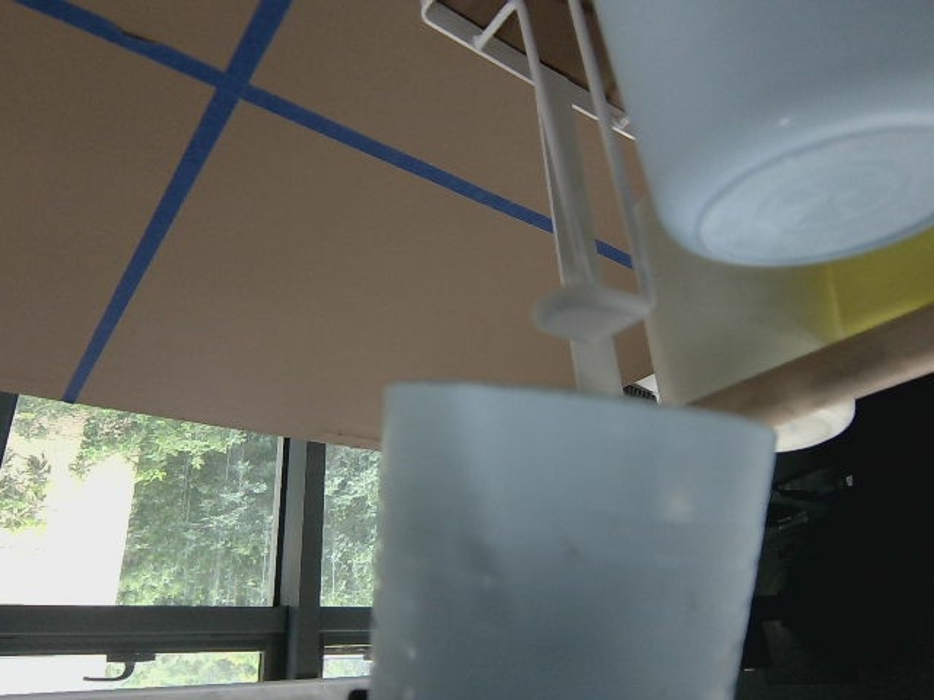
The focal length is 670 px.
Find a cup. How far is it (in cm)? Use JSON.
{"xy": [572, 535], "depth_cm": 9.3}
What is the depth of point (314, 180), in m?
0.335
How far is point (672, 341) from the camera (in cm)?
21.7
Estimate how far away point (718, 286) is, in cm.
20.2
